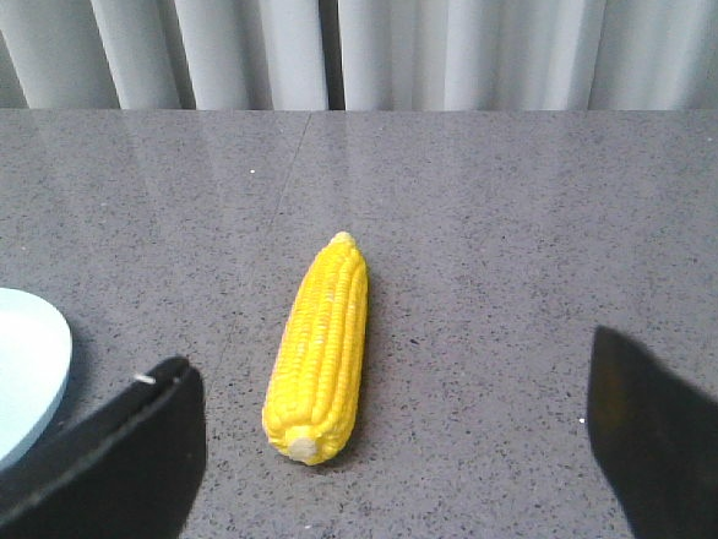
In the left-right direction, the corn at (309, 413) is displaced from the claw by 4.3 centimetres left.
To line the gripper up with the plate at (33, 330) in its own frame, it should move 23.3 centimetres left and 12.7 centimetres down.
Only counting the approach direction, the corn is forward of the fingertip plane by 15.0 centimetres.
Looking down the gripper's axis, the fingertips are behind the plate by 24.5 centimetres.
